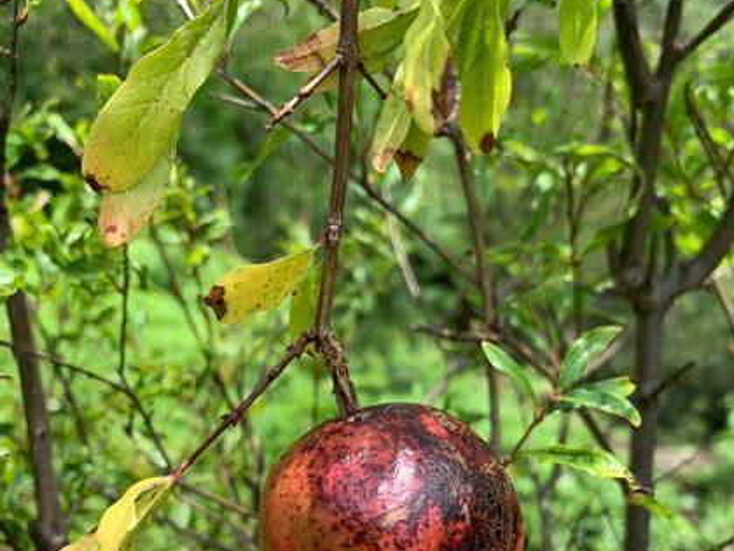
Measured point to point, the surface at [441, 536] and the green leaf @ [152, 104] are 0.135 metres apart.
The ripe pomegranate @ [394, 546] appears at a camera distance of 0.403 metres.
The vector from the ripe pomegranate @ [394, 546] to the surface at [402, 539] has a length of 0.003 metres.
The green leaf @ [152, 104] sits 0.383 metres from the camera.
